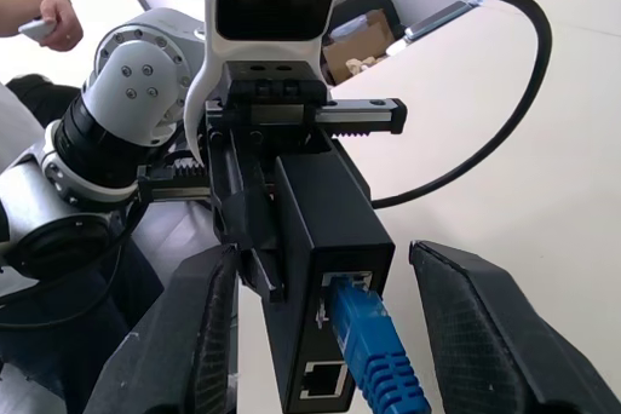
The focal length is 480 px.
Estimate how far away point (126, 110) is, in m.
0.237
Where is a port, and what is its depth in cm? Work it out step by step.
Location: (323, 381)
Edge pixels: (303, 380), (345, 380)
Apparent size = 345 − 303 = 42 px
Real size ≈ 1.1 cm
Depth = focal length × real size ÷ apparent size = 480 × 1.1 ÷ 42 = 12.6 cm
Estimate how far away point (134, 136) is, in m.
0.247
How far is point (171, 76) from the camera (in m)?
0.227
